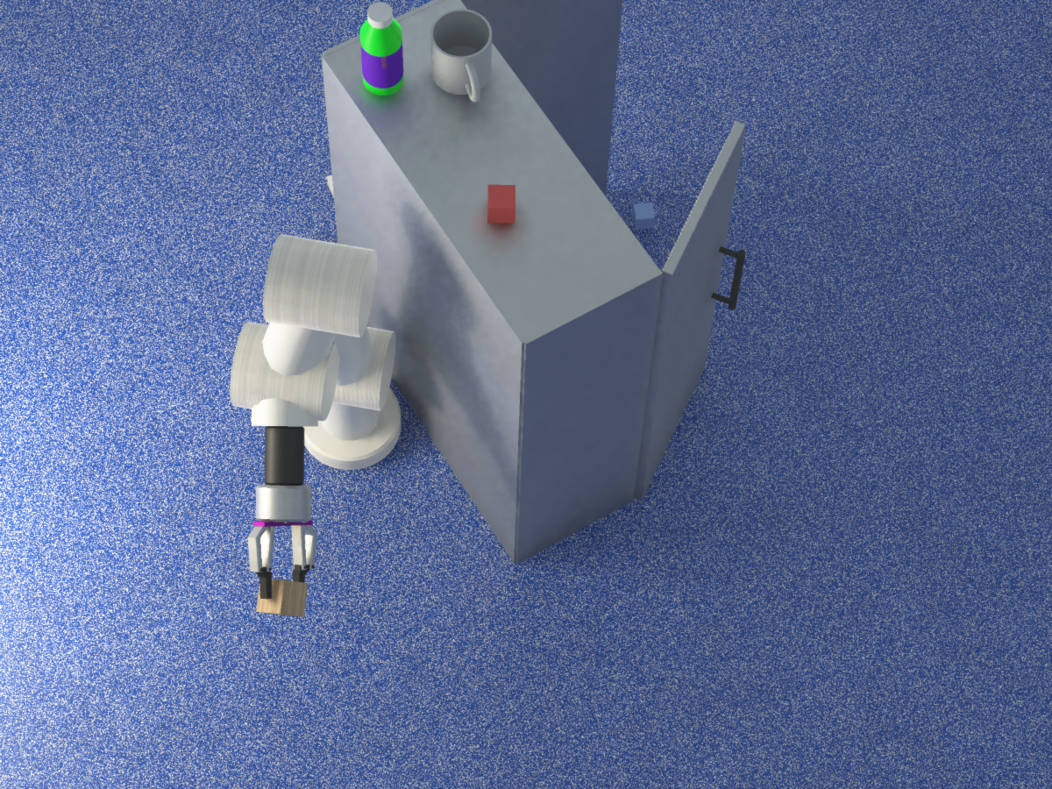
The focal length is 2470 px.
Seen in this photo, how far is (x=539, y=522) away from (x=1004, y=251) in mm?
867

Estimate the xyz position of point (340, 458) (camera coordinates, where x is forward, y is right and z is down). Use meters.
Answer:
(3.466, -0.260, 0.090)

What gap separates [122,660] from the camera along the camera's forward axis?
334.8cm

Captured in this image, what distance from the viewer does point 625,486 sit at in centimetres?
342.1

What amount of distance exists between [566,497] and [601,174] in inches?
22.50

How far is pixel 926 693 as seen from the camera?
3.349 meters

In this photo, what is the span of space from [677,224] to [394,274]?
597mm

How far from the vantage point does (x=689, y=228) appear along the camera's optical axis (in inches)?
117.10

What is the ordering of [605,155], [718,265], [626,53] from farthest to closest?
[626,53] → [605,155] → [718,265]

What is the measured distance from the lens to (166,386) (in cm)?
355.3

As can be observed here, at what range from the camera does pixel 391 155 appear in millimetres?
3017

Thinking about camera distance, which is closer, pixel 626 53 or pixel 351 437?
pixel 351 437

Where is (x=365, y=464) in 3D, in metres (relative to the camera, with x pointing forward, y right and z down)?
(3.483, -0.227, 0.098)

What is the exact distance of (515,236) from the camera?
2964mm

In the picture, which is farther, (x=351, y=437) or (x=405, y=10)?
(x=405, y=10)

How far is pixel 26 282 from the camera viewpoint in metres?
3.632

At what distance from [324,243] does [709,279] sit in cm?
54.5
